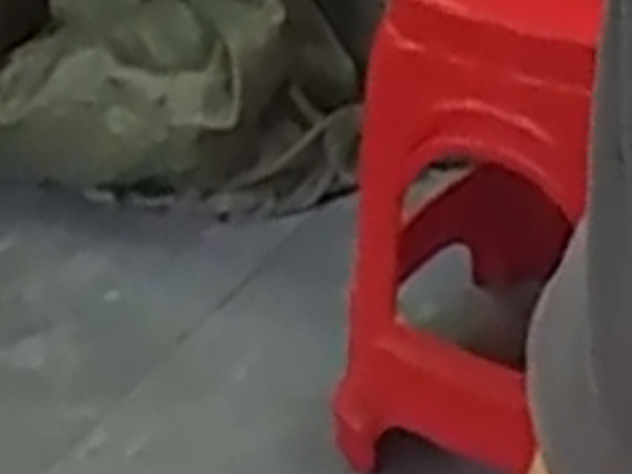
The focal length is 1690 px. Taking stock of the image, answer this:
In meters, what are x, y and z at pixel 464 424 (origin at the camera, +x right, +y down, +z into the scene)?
(0.132, 0.167, 1.508)

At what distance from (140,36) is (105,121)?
0.182 meters

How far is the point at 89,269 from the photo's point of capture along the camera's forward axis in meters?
1.785

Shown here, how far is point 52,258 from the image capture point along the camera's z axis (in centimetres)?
181.1

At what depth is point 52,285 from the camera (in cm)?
176.9

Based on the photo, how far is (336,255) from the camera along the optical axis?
1.757 metres

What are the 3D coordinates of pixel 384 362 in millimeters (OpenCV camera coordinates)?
(59, 109, 1460)

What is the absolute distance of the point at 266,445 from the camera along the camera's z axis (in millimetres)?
1572

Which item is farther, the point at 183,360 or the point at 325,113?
the point at 325,113

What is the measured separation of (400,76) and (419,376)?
0.278 metres

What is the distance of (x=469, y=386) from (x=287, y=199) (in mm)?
397

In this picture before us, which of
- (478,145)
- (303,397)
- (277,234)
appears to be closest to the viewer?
(478,145)

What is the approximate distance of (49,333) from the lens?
170.6 cm

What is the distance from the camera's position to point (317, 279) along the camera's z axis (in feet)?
5.655

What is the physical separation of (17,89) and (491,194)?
0.519m

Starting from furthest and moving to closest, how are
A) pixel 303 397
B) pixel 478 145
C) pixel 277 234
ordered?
pixel 277 234 > pixel 303 397 > pixel 478 145

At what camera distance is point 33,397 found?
162.9 centimetres

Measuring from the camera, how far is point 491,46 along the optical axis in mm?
1325

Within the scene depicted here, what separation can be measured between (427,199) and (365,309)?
6.38 inches

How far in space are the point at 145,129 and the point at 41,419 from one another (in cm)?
32.2

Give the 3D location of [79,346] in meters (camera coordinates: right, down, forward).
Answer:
(-0.239, 0.111, 1.691)

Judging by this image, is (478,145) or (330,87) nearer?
(478,145)
